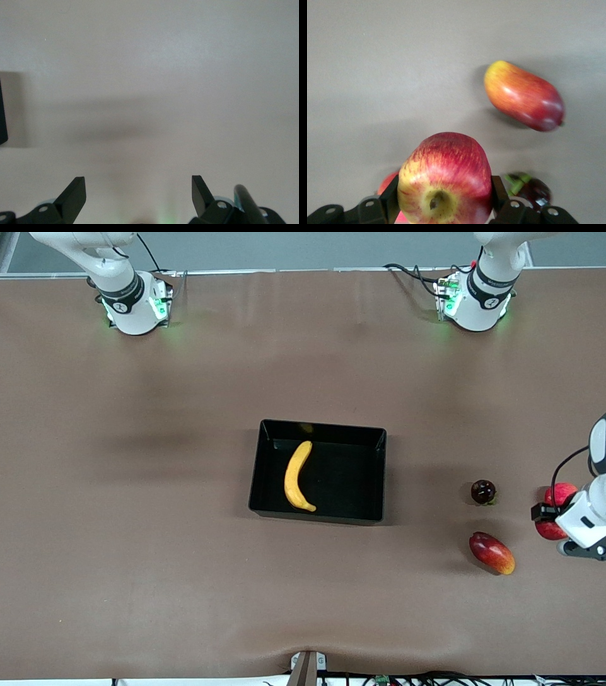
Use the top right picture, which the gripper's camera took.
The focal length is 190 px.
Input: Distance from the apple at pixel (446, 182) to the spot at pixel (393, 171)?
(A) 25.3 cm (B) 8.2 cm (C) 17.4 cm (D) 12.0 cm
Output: (A) 25.3 cm
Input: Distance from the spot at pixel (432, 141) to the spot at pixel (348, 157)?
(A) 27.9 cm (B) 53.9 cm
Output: (A) 27.9 cm
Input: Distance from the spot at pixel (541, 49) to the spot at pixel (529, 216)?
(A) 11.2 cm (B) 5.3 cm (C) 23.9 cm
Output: (C) 23.9 cm
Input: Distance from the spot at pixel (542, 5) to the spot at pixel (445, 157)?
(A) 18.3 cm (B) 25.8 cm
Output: (B) 25.8 cm
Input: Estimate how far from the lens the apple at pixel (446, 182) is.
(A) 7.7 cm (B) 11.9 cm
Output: (B) 11.9 cm
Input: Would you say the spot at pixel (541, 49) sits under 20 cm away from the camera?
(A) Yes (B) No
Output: (B) No
